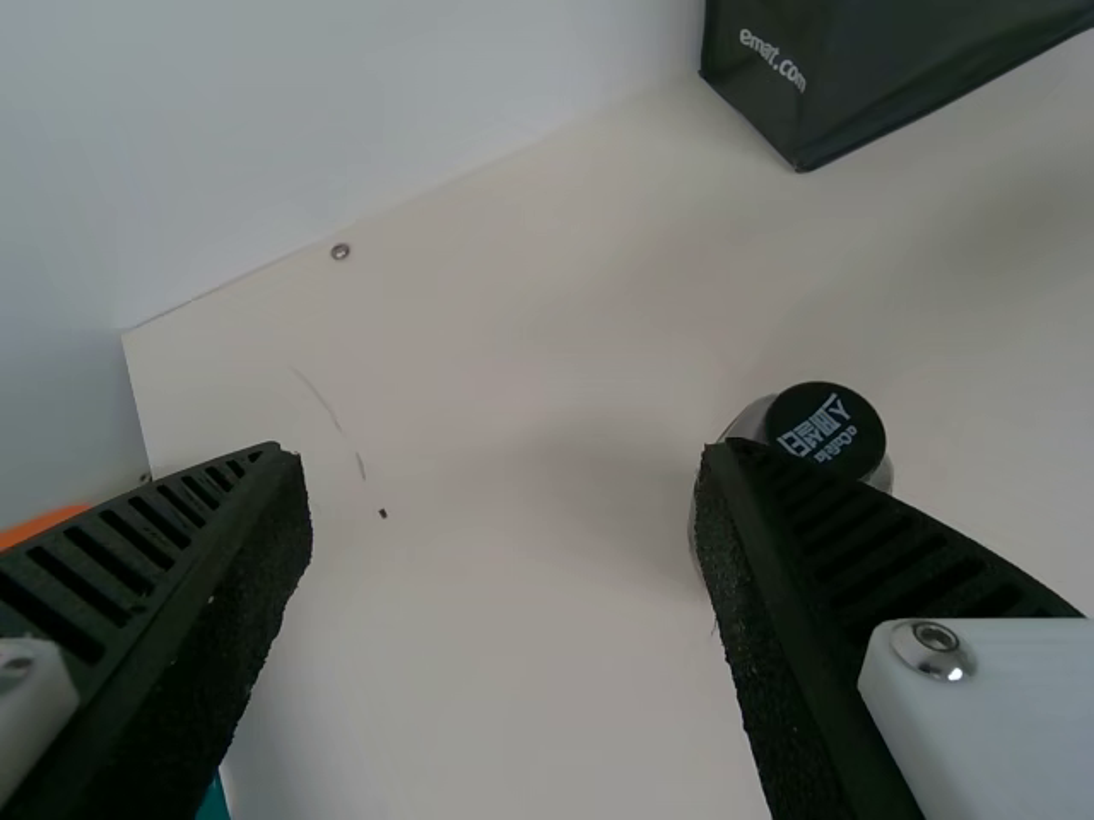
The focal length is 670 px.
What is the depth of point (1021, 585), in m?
0.081
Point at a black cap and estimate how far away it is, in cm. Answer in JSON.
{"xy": [823, 422], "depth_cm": 21.9}
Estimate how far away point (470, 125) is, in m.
0.475
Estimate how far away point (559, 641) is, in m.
0.356
